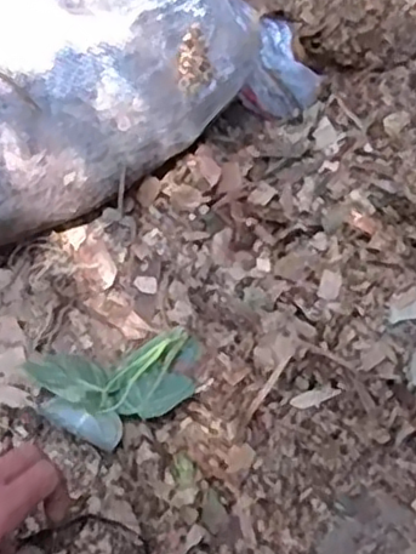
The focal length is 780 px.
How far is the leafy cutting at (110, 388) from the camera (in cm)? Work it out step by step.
Opposite edges: (39, 409), (195, 380)
Actual span ≈ 12.9 cm
Apparent span = √((195 − 39)² + (409 − 380)²) = 159 px
Depth = focal length × actual span / apparent span = 780 × 12.9 / 159 = 63.3 cm
